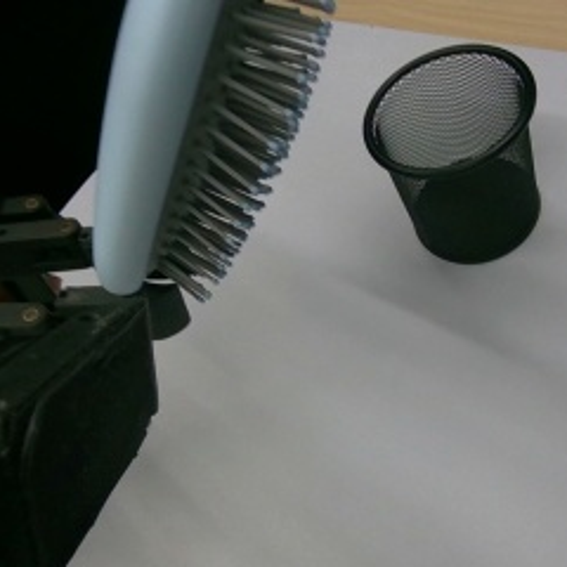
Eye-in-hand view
Edge to edge, how wide is the cup? Answer: 8 cm
What's the biggest dimension of the cup? Answer: 12 cm
depth from camera for the cup Answer: 31 cm
